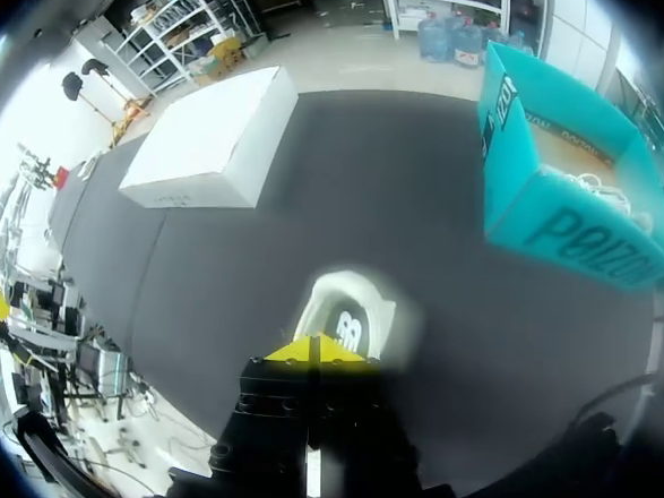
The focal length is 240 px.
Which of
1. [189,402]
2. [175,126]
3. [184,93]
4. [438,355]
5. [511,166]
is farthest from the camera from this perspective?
[184,93]

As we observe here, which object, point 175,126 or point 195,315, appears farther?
point 175,126

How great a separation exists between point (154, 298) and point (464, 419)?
0.564 metres

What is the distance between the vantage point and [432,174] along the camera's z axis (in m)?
0.320

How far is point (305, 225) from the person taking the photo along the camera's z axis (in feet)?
1.122

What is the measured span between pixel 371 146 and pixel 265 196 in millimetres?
193

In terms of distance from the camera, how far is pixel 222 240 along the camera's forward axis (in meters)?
0.372

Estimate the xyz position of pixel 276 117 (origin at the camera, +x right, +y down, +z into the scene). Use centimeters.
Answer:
(-10.0, -24.4, 38.6)

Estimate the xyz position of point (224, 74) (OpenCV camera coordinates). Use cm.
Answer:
(-130.4, -219.4, 216.8)

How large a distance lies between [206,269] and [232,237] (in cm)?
7.3

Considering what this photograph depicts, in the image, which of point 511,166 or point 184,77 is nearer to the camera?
point 511,166

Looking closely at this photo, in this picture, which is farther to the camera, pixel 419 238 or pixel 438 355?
pixel 419 238

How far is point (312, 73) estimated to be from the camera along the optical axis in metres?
1.798

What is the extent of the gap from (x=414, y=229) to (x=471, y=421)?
0.271m

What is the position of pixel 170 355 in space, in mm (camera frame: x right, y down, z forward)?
(-291, 196, 329)

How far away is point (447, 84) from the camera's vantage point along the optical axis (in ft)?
4.543

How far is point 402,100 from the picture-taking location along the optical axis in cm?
38.2

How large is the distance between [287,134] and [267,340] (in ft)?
1.190

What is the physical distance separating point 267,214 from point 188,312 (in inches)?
8.62

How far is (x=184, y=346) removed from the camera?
328 millimetres

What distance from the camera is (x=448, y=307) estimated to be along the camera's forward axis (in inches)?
10.31

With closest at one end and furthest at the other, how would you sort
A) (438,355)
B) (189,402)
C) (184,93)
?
(438,355)
(189,402)
(184,93)

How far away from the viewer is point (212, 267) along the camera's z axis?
1.184 ft
